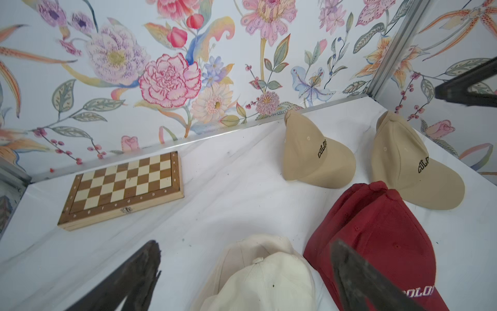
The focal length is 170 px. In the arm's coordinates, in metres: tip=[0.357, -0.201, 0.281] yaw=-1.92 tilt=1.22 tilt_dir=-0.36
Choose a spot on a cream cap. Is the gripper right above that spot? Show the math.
Cream cap: at (264, 281)
Going straight down, the gripper lands at: (245, 289)
Offset right in the image ≈ 0.024 m
Offset up in the image ≈ 0.008 m
Image right, in the arm's axes = (cos(yaw), sin(yaw)) = (cos(-1.92), sin(-1.92)) = (-0.342, -0.940)
Image up, in the arm's axes = (-sin(yaw), cos(yaw)) = (0.940, -0.342)
Move = offset right · image right + offset up · image up = 0.024 · (-0.342, -0.940) + 0.008 · (0.940, -0.342) = (-0.001, -0.025) m
Goal = tip + move = (0.357, -0.201) + (-0.001, -0.025) = (0.356, -0.226) m
Distance to move = √((-0.001)² + (-0.025)²) = 0.025 m
Lined up (within 0.02 m)? 0.025 ≥ 0.02, so no
